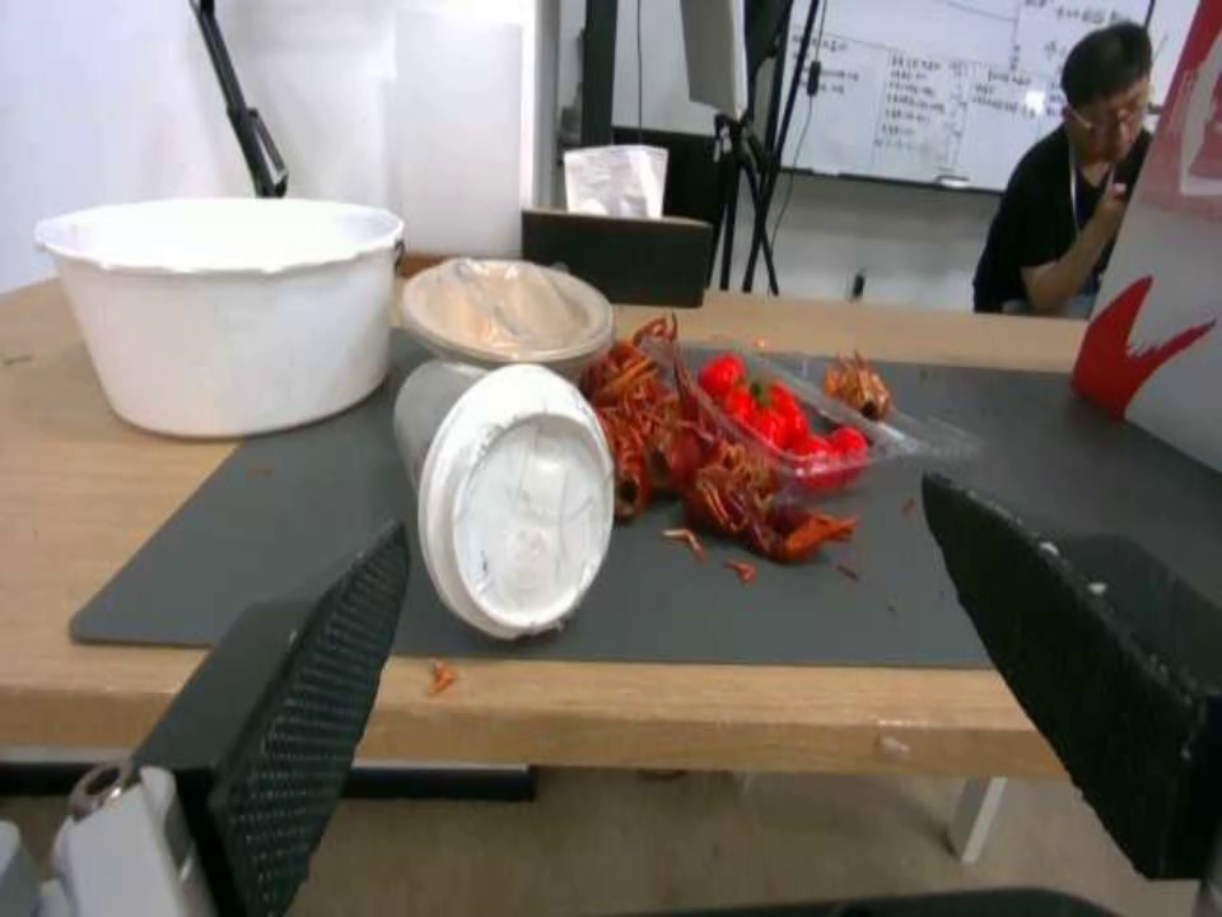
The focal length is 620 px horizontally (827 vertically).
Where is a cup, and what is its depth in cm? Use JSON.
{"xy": [503, 503], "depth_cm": 24.5}
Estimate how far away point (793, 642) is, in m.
0.28
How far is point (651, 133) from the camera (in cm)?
266.9
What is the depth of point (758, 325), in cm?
73.6
